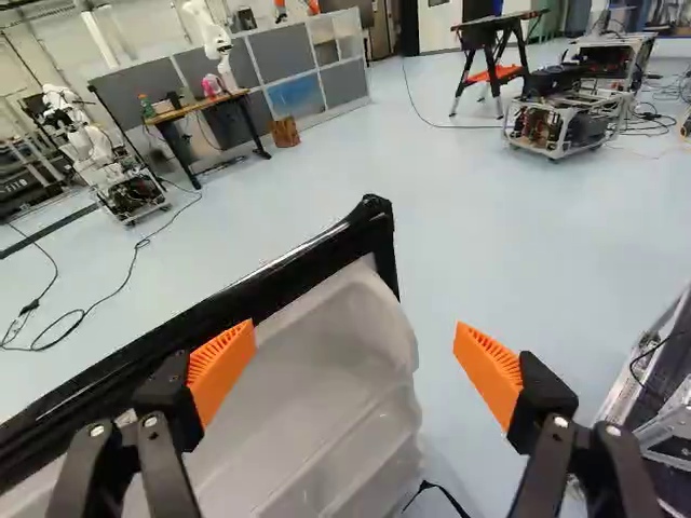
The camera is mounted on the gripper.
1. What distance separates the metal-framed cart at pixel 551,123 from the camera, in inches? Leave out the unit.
66
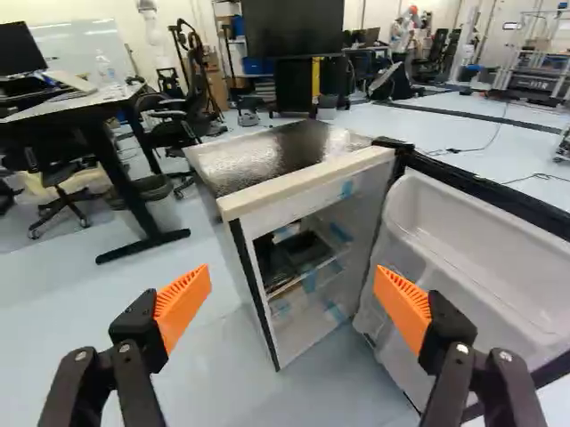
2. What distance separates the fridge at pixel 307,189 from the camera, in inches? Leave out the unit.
17
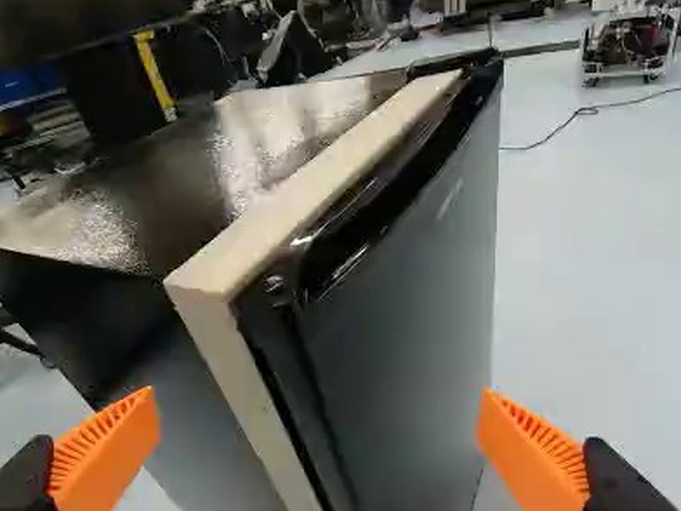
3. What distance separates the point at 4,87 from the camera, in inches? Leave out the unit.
144
